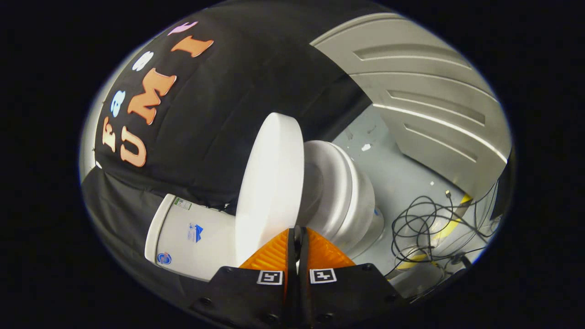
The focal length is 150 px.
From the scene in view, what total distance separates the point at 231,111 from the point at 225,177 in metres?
0.548

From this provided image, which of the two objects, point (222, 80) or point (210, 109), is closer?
point (222, 80)

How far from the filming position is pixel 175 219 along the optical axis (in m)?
0.374

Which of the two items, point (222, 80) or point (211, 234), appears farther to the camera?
point (222, 80)

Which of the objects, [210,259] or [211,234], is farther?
[211,234]

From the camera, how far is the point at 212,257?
1.168 feet

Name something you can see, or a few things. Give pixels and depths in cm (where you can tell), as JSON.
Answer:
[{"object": "single white toilet lid", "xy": [269, 187]}, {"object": "toilet bowl", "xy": [347, 201]}, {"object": "floor", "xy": [402, 169], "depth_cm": 48.9}]

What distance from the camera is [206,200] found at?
1139 mm

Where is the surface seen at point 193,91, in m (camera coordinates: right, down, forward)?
(-0.617, -0.545, 0.610)

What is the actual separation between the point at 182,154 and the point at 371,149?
1.175 meters

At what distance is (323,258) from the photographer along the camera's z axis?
87 mm

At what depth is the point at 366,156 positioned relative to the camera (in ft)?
2.225

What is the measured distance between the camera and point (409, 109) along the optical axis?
242 mm

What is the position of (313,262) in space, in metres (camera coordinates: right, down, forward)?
(0.011, 0.071, 0.082)

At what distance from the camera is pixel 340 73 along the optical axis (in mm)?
756

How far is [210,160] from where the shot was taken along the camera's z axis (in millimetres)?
912

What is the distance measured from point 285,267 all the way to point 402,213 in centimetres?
50.1

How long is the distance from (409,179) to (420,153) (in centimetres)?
14.4
